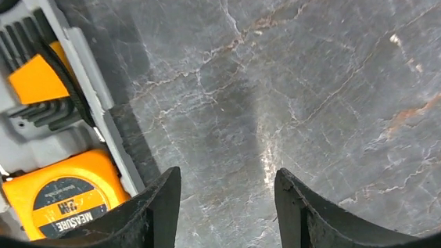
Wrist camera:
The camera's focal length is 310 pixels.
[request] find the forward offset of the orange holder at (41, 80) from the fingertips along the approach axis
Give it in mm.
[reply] Something like 48 mm.
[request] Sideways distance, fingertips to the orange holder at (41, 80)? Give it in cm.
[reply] Something like 9.9 cm left.
